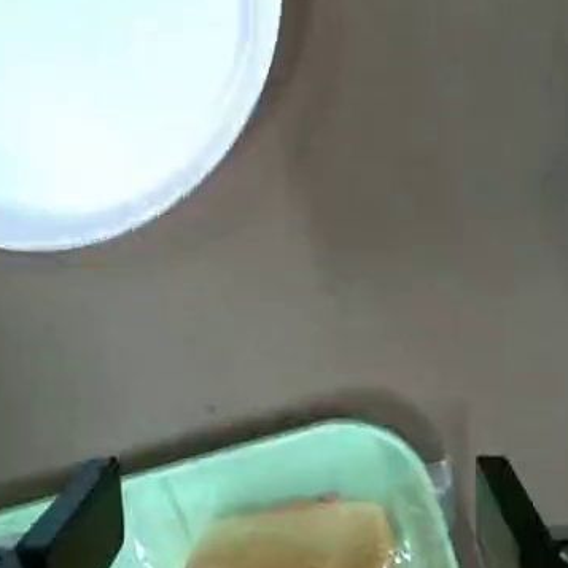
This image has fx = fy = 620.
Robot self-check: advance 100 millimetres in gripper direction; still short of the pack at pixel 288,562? No.
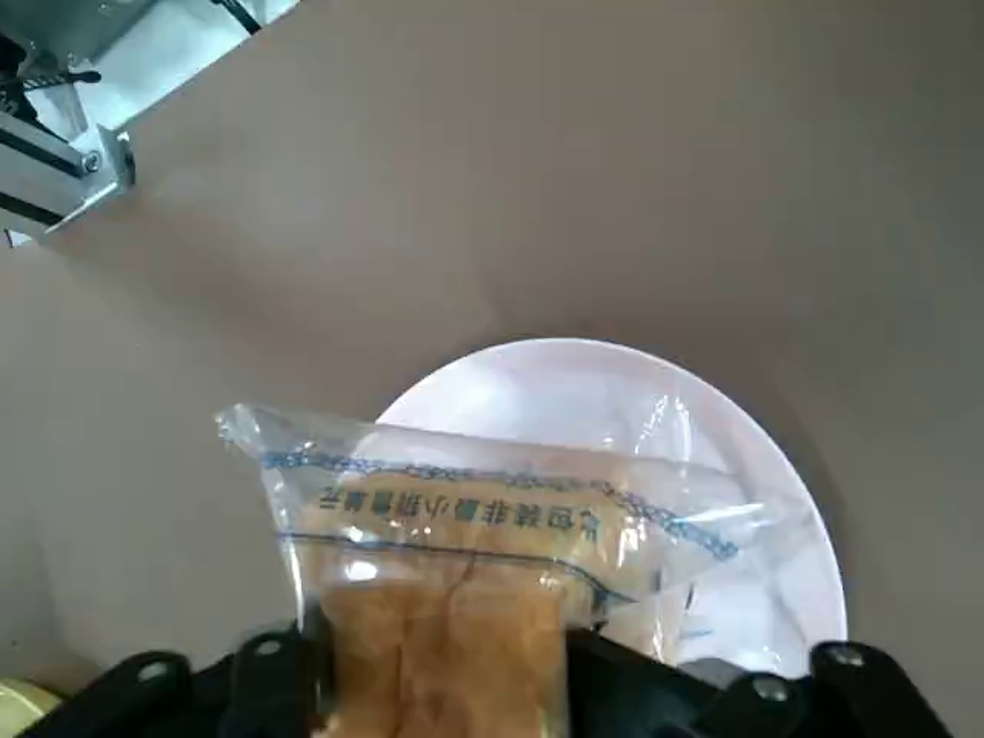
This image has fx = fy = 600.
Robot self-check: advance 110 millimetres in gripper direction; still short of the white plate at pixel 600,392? No.
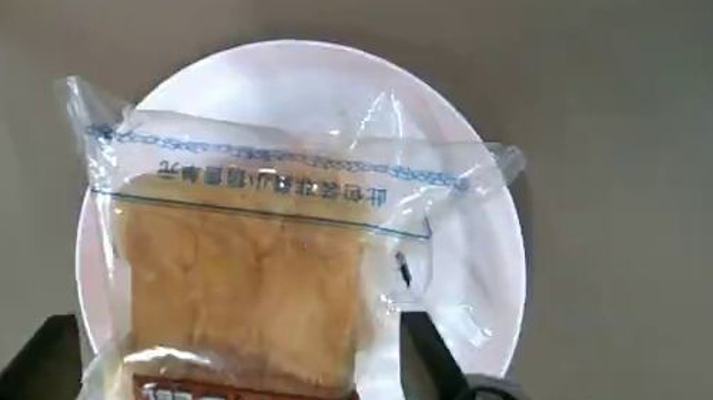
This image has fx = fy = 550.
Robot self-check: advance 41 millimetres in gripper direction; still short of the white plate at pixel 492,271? Yes.
